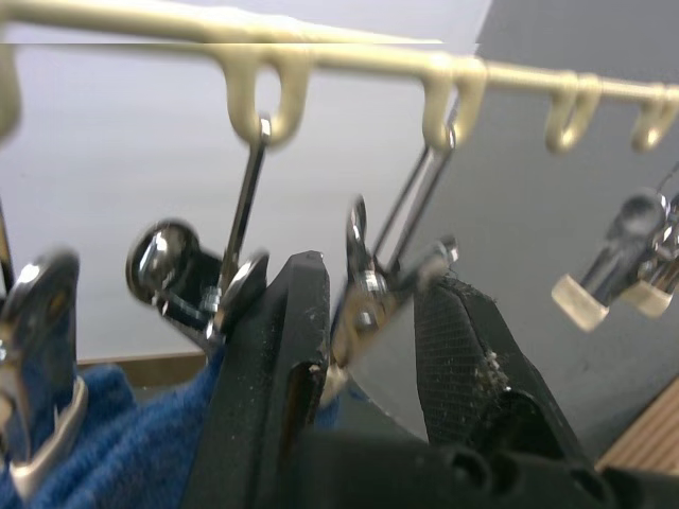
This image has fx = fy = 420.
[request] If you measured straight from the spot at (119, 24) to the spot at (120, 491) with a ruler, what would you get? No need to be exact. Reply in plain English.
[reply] They're about 9 cm apart.
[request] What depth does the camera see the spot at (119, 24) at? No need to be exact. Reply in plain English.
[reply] Maybe 9 cm.
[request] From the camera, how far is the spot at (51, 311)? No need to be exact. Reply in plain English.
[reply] Estimated at 9 cm.
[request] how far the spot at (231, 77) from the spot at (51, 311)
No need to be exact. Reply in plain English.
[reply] ~6 cm
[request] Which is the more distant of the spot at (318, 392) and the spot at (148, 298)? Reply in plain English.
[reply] Probably the spot at (148, 298).
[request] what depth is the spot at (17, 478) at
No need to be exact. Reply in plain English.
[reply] 9 cm.
